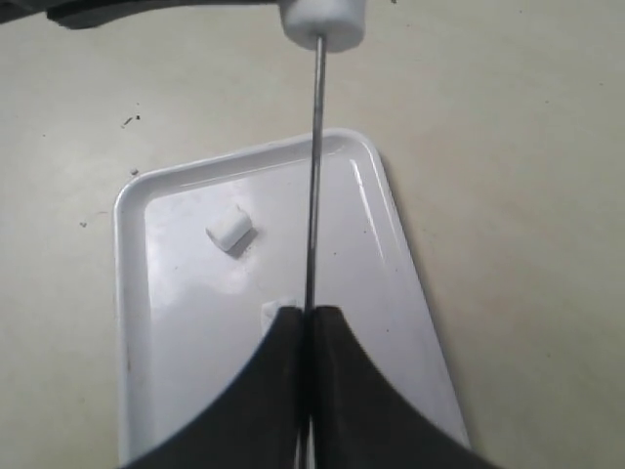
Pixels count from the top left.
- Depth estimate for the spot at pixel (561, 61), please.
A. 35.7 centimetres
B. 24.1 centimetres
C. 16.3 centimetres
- A.
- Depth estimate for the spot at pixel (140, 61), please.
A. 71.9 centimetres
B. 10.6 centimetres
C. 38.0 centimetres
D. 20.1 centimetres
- C.
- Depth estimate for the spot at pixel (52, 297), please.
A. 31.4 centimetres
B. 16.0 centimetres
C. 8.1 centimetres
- A.
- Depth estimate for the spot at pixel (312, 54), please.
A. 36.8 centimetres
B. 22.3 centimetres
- A.
